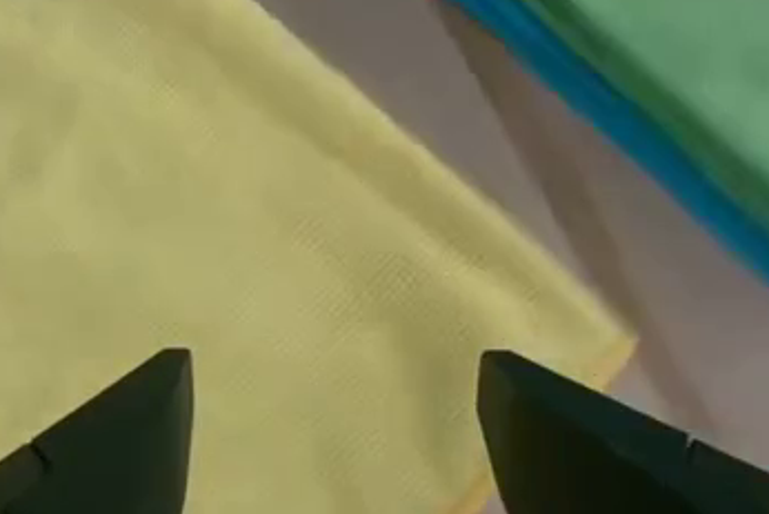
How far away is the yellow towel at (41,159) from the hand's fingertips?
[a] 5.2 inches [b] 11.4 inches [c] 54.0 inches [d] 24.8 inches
[a] 5.2 inches

